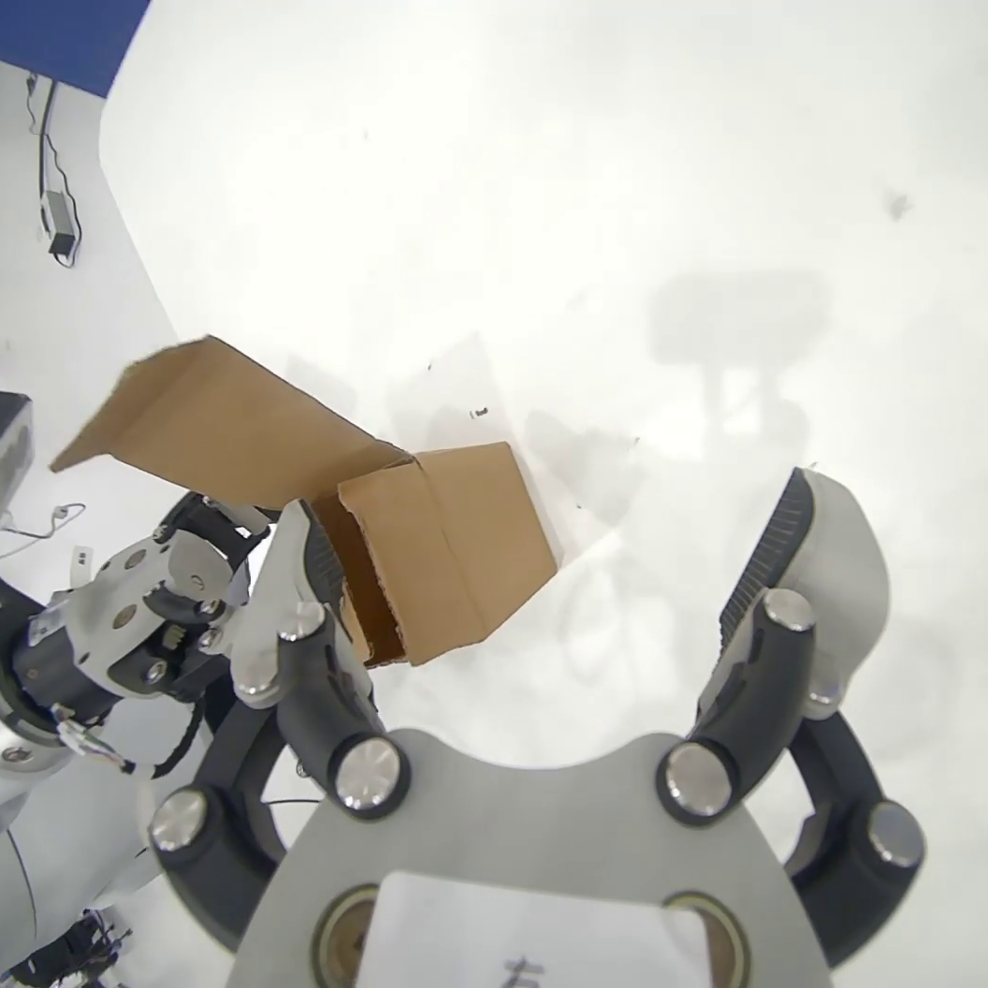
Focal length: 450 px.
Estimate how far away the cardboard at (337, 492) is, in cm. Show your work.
True span: about 16.1 cm
Opposite edges: (131, 366), (520, 605)
Apparent span = sqrt((520 - 131)^2 + (605 - 366)^2) = 457 px
Distance = focal length * true span / apparent span = 450 * 16.1 / 457 = 15.9 cm
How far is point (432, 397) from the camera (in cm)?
26.0
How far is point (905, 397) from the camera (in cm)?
17.1
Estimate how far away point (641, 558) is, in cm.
22.4
